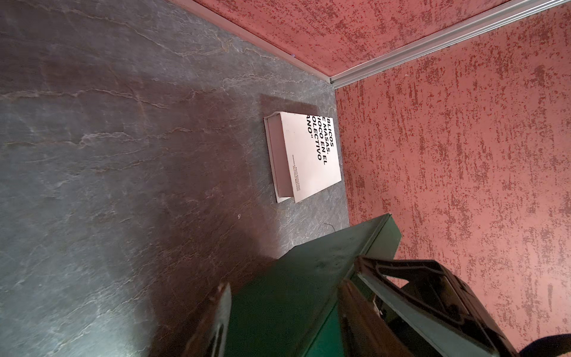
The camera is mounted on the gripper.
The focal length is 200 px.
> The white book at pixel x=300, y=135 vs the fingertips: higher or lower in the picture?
higher
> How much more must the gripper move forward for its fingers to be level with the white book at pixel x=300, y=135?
32.5 centimeters
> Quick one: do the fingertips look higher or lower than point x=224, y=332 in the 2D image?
higher
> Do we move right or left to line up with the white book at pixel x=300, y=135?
right
